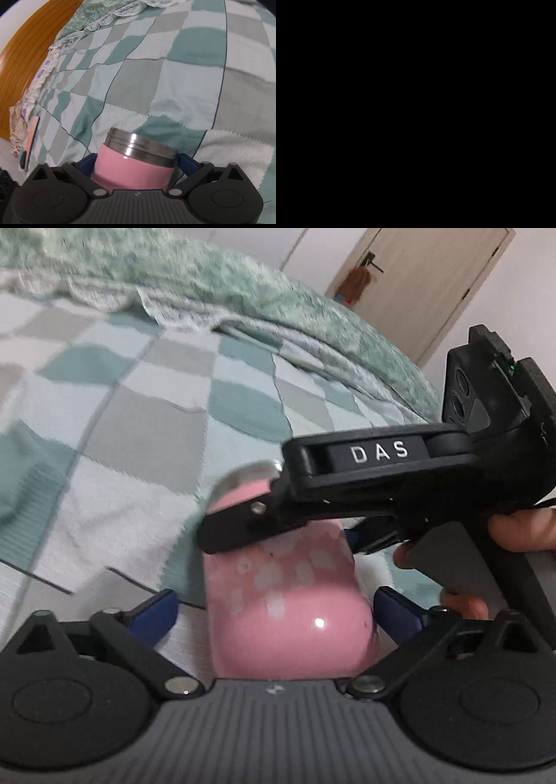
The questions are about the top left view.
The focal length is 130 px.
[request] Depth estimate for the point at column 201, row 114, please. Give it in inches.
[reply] 5.6 inches.
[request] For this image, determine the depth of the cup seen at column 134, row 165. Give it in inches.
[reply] 3.7 inches.
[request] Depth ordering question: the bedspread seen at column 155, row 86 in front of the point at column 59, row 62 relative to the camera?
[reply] Yes.
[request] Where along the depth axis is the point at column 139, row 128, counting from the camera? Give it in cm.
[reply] 18.0 centimeters.
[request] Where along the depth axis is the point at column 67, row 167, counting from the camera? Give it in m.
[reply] 0.078 meters.
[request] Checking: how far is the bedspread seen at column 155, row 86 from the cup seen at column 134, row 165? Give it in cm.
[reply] 13.5 centimeters.
